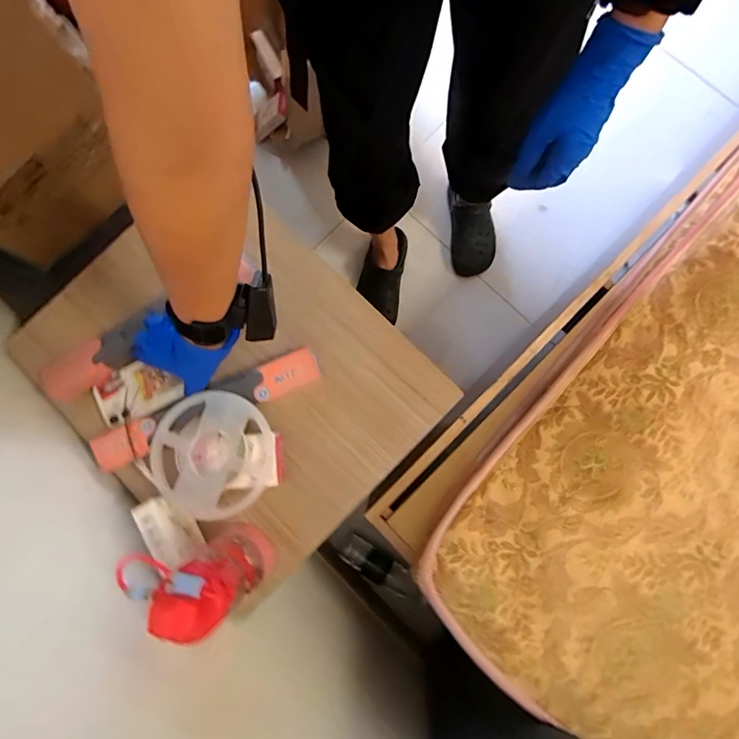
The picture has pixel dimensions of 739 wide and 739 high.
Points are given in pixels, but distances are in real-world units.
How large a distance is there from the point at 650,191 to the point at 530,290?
13.31 inches

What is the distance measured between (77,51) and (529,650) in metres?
0.901

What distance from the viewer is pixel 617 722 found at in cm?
55.0

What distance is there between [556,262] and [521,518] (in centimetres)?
72.6

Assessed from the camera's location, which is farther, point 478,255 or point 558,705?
point 478,255

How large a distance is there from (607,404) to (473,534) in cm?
26.2

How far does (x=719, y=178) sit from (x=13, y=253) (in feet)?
3.620

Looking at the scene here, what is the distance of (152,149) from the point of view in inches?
9.34

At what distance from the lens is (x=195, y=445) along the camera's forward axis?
535 mm

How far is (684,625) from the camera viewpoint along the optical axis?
0.548 metres

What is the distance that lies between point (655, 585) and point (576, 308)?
16.20 inches

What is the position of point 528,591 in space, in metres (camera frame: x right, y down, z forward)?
(0.208, 0.290, 0.565)

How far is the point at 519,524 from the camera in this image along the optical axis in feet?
1.933

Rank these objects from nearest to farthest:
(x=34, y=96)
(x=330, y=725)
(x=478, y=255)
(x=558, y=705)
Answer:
(x=34, y=96) < (x=558, y=705) < (x=330, y=725) < (x=478, y=255)

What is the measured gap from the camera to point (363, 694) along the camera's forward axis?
0.651 metres

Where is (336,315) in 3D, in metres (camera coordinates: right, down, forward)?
(-0.046, -0.075, 0.603)

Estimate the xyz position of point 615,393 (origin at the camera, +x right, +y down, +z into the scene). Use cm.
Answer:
(34.9, 3.4, 61.4)

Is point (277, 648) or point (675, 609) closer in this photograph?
point (675, 609)

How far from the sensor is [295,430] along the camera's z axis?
58.1 cm

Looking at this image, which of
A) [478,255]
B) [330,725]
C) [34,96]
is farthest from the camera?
[478,255]

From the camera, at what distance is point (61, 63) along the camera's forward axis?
0.493 m

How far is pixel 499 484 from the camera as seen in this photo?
23.95 inches

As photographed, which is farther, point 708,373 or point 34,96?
point 708,373
